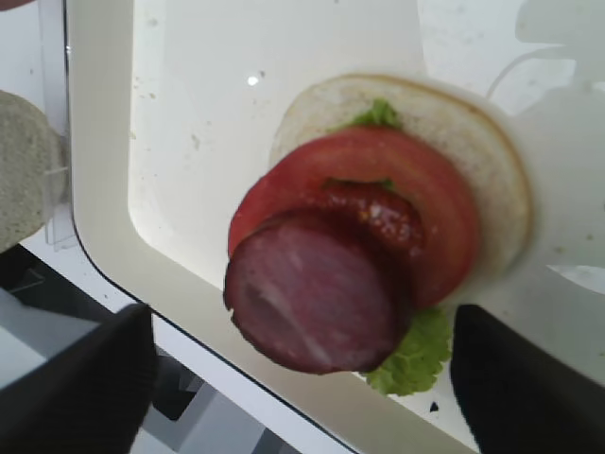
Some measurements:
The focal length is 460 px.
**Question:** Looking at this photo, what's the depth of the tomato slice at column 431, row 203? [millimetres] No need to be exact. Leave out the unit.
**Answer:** 122

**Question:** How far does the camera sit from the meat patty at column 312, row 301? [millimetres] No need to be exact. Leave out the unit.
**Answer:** 136

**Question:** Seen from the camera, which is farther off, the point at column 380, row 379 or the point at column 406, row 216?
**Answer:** point at column 380, row 379

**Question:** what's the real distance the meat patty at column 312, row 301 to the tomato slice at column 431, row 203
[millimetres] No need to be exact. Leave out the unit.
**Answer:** 44

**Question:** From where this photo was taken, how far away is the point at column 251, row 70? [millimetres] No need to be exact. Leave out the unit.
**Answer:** 168

